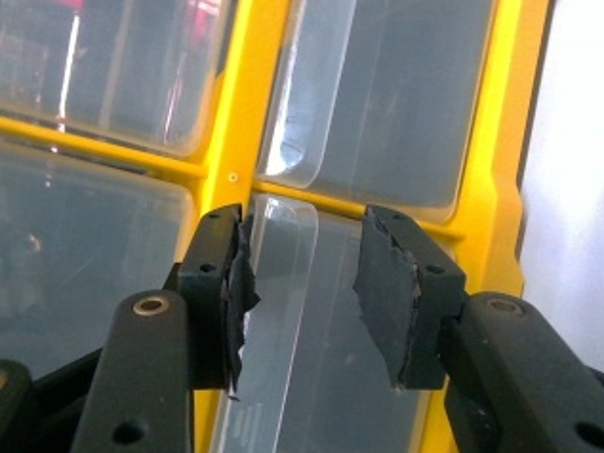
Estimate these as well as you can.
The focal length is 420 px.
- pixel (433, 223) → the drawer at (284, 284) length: 7.1cm
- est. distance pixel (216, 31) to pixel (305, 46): 2.4cm
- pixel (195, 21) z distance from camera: 10.5cm
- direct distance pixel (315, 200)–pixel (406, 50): 6.5cm
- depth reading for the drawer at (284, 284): 9.8cm
